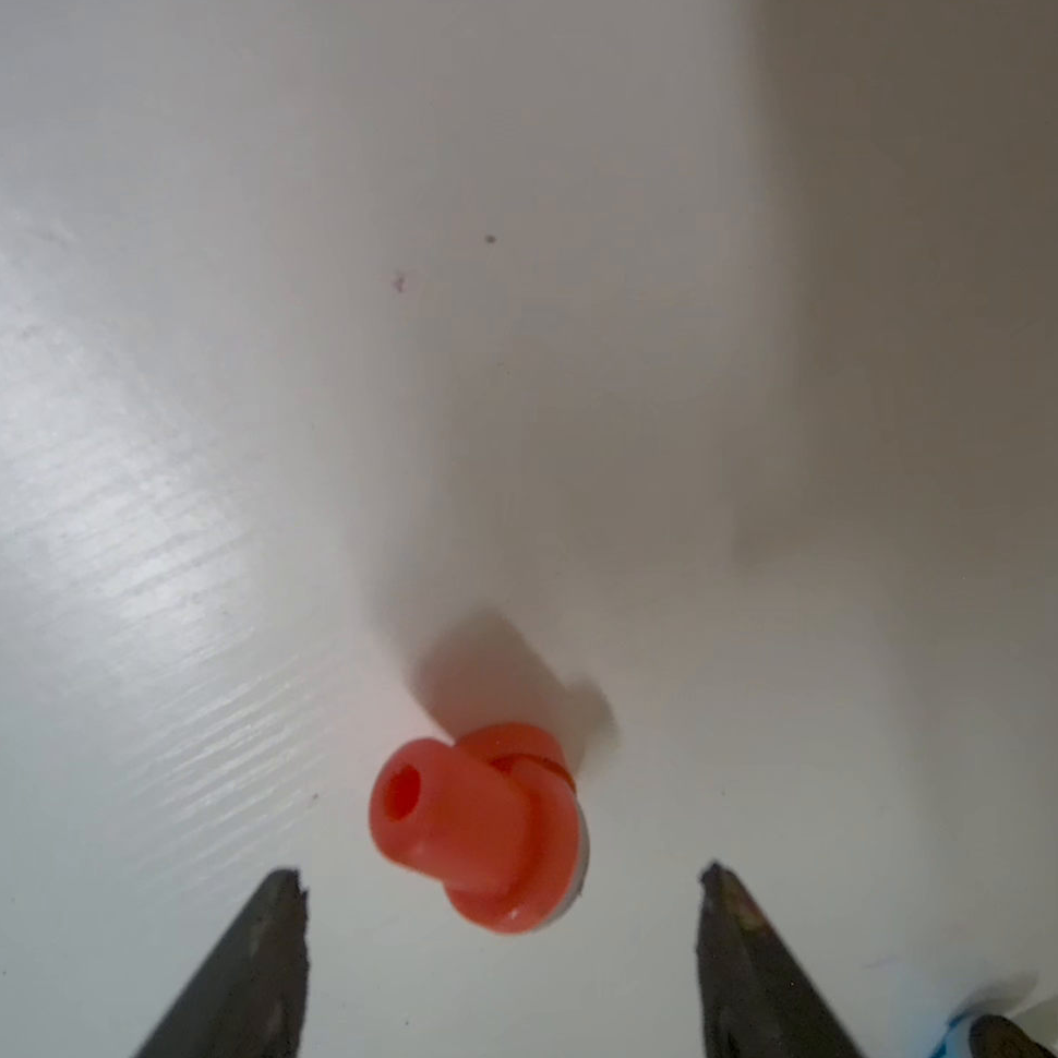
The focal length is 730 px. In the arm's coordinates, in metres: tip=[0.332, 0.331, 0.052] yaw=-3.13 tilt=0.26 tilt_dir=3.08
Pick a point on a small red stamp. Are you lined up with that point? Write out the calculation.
Small red stamp: pixel (475, 826)
Where the gripper would land: (473, 792)
Offset right in the image ≈ -0.001 m
Offset up in the image ≈ -0.005 m
Image right, in the arm's axes = (cos(yaw), sin(yaw)) = (cos(-3.13), sin(-3.13)) = (-1.000, -0.012)
Image up, in the arm's axes = (-sin(yaw), cos(yaw)) = (0.012, -1.000)
Move = offset right × image right + offset up × image up = -0.001 × (-1.000, -0.012) + (-0.005) × (0.012, -1.000) = (0.001, 0.005) m
New position = tip + move = (0.332, 0.331) + (0.001, 0.005) = (0.333, 0.336) m
Distance to move = √(0.001² + 0.005²) = 0.005 m
Lined up (within 0.02 m)? 0.005 < 0.02, so yes
